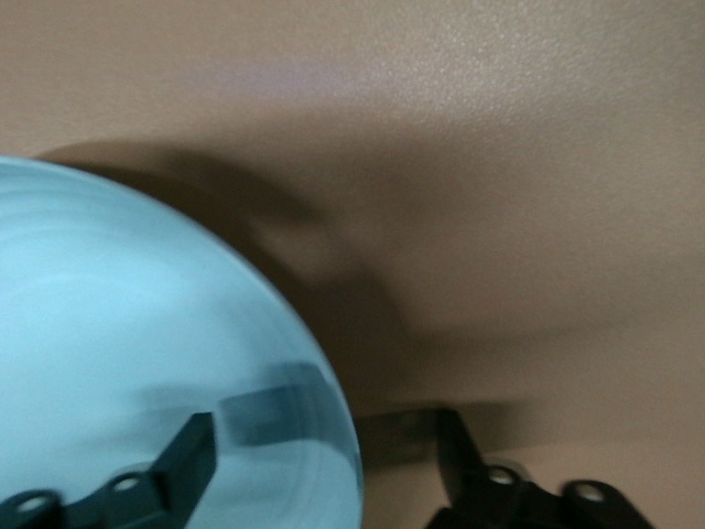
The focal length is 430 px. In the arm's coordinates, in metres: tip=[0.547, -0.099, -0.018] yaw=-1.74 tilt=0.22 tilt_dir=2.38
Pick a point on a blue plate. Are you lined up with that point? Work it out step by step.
Blue plate: at (121, 330)
Where the gripper would land: (327, 421)
Gap right in the picture ~ -0.070 m
Gap up in the picture ~ 0.040 m
Picture right, in the arm's axes = (cos(yaw), sin(yaw)) = (cos(-1.74), sin(-1.74)) = (-0.168, -0.986)
Picture up, in the arm's axes = (-sin(yaw), cos(yaw)) = (0.986, -0.168)
Move = gap right * picture right + gap up * picture up = -0.070 * (-0.168, -0.986) + 0.040 * (0.986, -0.168) = (0.051, 0.062) m
Target = tip + move = (0.547, -0.099) + (0.051, 0.062) = (0.598, -0.037) m
Distance to move = sqrt(0.051**2 + 0.062**2) = 0.080 m
Lined up (within 0.02 m)? 0.080 >= 0.02, so no
